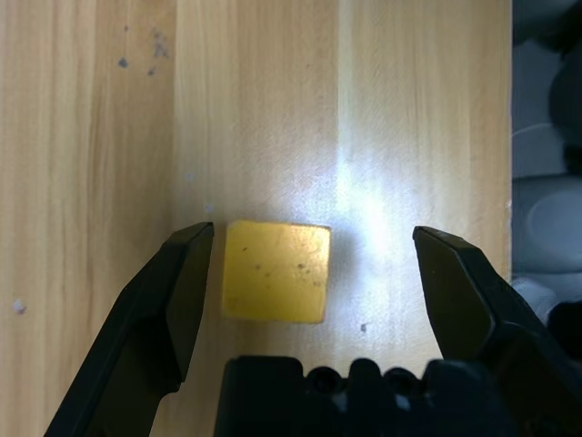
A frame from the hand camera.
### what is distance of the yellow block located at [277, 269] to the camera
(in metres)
About 0.121 m

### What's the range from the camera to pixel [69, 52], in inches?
About 6.4 in

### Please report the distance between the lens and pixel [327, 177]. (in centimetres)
About 16.8 cm

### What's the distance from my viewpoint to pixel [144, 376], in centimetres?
About 7.8 cm

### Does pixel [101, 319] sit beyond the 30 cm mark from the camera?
No

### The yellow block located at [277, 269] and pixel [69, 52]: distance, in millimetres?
About 142 mm

